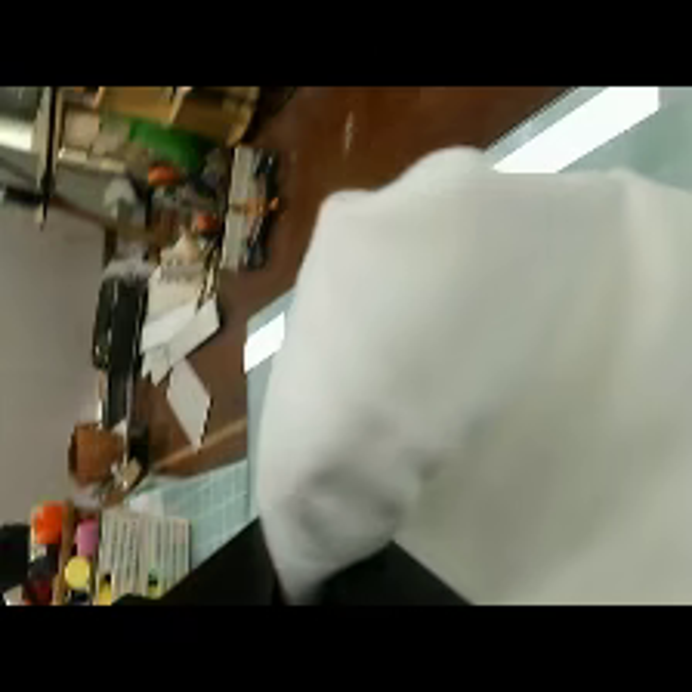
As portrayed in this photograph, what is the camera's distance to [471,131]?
63.5cm

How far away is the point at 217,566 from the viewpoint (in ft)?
0.485

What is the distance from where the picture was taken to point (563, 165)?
1.773 feet

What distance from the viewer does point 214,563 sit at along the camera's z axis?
5.88 inches

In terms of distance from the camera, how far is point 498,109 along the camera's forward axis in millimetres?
605

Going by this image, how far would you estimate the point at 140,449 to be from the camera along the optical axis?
56.26 inches
